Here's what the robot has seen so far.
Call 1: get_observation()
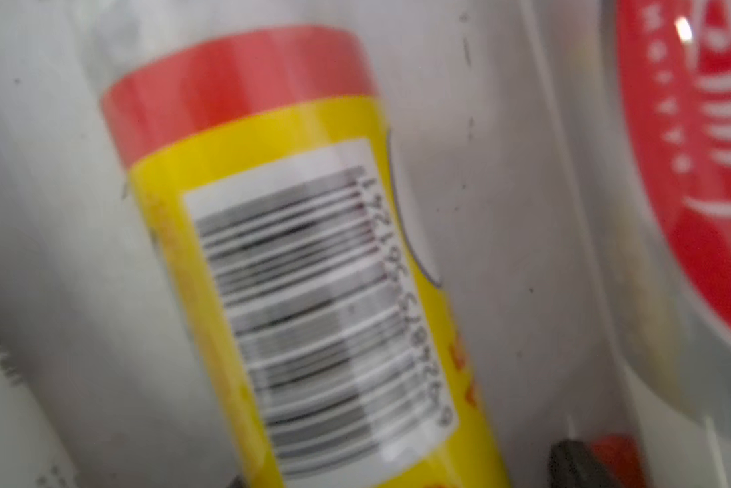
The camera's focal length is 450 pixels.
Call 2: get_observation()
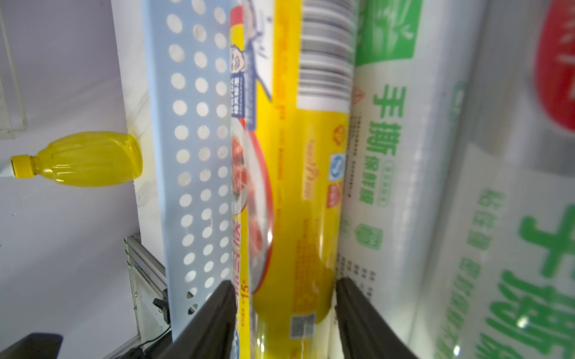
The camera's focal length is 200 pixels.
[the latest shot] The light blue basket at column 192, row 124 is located 0.117 meters from the end effector's fingertips.
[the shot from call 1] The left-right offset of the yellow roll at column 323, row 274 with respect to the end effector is 0.013 meters left.
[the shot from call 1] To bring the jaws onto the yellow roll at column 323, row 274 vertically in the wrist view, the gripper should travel 0.054 meters up.
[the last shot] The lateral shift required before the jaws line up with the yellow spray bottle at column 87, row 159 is 0.310 meters left.
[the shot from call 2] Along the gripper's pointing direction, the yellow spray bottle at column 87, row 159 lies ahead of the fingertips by 0.227 meters.
